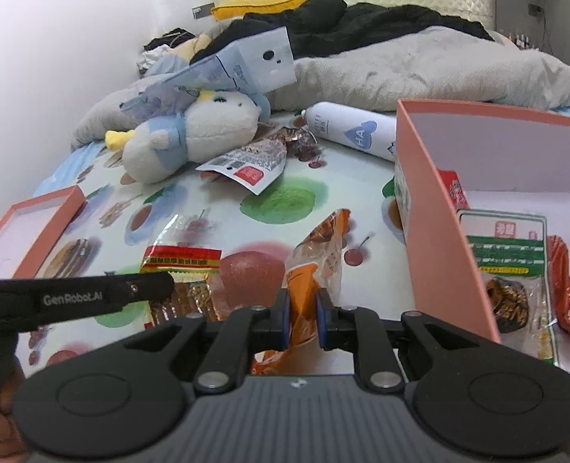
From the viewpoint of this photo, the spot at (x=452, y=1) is 114 centimetres away.
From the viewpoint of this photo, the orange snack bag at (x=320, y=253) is 15 centimetres away.
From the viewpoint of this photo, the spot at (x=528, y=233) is 19 centimetres away.
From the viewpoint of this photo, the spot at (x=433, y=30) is 59 centimetres away.
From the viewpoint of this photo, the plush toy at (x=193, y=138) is 39 centimetres away.
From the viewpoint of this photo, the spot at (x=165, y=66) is 103 centimetres away.
